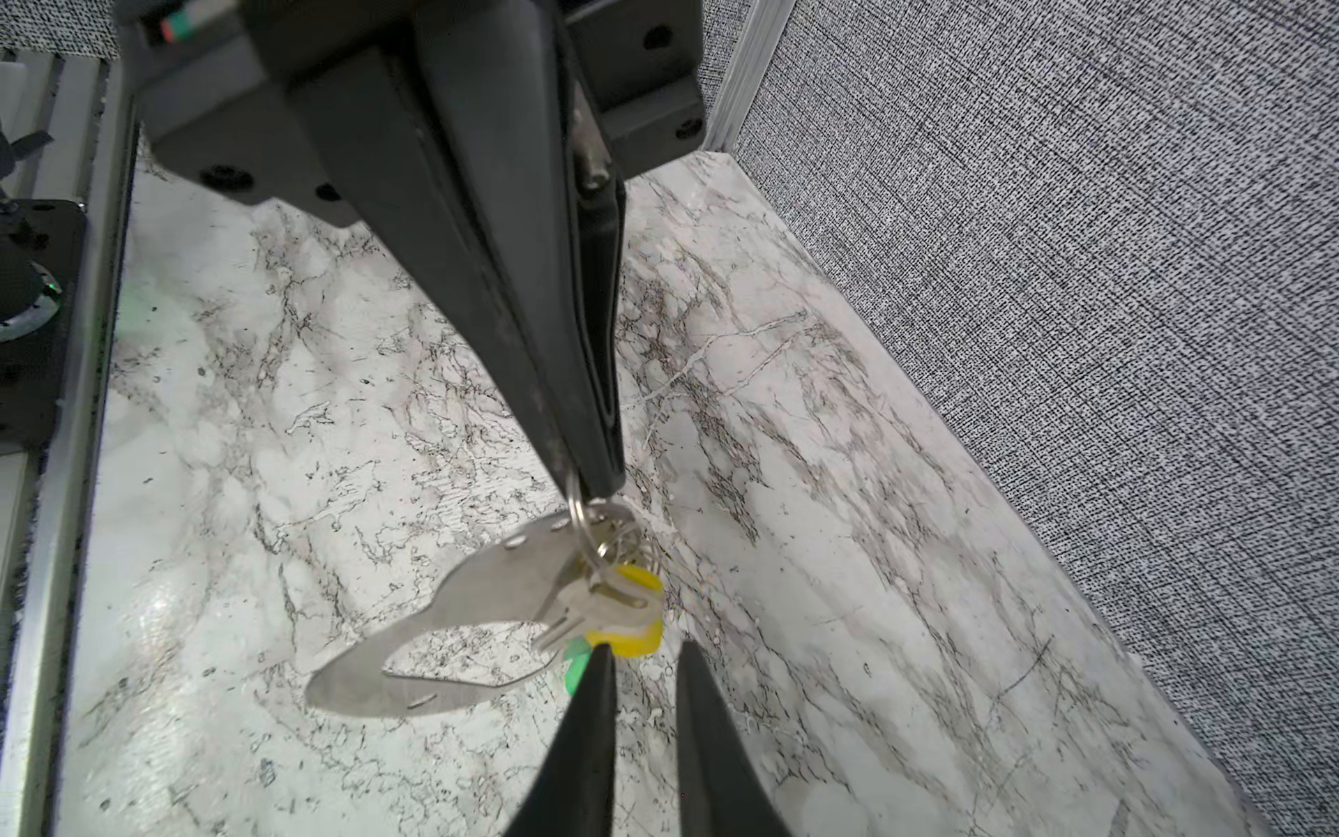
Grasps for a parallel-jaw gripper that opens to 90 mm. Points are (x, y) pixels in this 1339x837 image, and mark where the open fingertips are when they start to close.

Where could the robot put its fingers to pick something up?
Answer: [[417, 742], [441, 654]]

